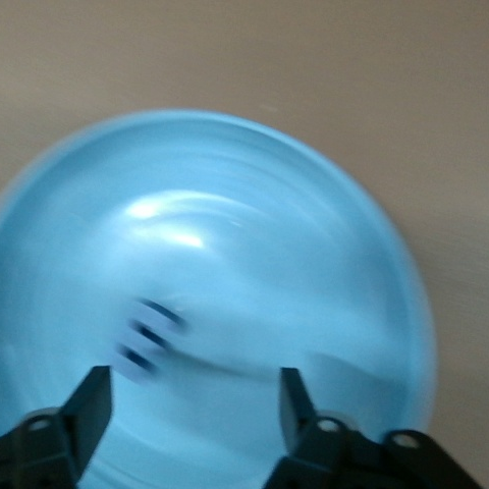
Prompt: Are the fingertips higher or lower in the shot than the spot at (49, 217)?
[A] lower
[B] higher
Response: A

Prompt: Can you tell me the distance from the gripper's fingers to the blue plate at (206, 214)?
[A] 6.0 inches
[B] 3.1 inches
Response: B

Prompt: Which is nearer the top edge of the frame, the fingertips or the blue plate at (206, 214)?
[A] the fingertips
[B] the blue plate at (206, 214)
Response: B

